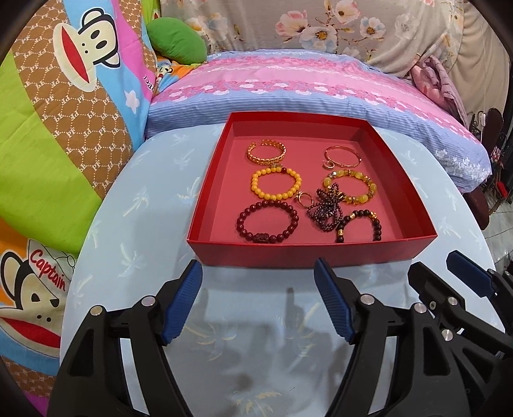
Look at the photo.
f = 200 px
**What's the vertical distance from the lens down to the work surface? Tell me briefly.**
The camera is at 0.180 m.

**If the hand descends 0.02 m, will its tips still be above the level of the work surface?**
Yes.

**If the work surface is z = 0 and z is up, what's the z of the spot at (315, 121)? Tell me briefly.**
It's 0.034 m up.

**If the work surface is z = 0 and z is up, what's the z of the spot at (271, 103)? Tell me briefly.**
Its height is 0.020 m.

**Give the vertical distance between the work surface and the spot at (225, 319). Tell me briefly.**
It's 0.000 m up.

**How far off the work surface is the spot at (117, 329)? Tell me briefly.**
It's 0.107 m up.

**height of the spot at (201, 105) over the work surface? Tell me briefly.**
Its height is 0.026 m.

